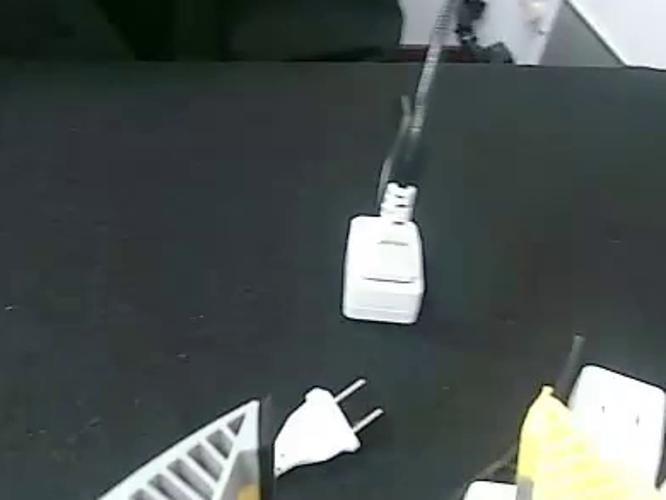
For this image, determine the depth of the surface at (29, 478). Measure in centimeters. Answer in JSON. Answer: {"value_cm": 24.7}
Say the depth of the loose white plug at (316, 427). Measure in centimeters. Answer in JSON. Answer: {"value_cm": 26.0}
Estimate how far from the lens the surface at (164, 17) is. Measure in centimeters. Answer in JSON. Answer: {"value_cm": 48.8}
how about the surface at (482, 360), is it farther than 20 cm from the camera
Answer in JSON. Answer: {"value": true}
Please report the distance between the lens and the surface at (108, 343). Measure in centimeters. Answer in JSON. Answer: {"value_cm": 29.1}
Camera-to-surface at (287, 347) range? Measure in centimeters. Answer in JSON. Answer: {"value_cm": 30.0}
